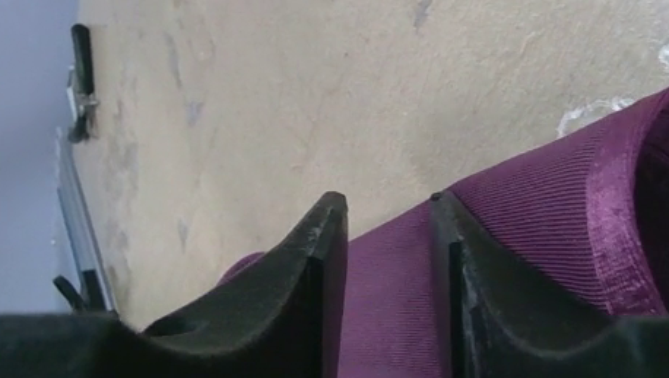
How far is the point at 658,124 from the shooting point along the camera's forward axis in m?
0.092

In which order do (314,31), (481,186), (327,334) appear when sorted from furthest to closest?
(314,31) → (481,186) → (327,334)

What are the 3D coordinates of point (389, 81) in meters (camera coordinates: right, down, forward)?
(0.015, -0.030, 0.172)

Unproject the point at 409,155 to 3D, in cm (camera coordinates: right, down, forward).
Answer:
(2.0, -0.9, 16.7)

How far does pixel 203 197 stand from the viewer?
31.9 centimetres

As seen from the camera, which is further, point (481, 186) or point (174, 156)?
point (174, 156)

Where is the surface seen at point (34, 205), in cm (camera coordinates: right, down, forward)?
(-33.9, 1.6, 75.8)

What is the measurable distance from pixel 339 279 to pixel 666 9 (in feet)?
0.254

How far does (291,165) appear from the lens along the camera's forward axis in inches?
9.02

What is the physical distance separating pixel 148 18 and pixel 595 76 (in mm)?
323

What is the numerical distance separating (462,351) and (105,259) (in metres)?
0.514

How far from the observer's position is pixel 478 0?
0.454 feet

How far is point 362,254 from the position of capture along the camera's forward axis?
16.8 cm

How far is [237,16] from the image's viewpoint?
261 mm

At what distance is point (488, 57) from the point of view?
5.40 inches

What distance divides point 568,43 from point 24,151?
0.700 meters

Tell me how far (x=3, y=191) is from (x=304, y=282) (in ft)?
2.394

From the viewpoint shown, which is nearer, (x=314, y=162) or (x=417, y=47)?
(x=417, y=47)

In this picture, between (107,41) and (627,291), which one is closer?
(627,291)

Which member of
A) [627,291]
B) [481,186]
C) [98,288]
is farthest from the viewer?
[98,288]

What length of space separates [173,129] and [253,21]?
0.127 m

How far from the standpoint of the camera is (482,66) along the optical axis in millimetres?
139

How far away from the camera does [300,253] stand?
0.106 meters
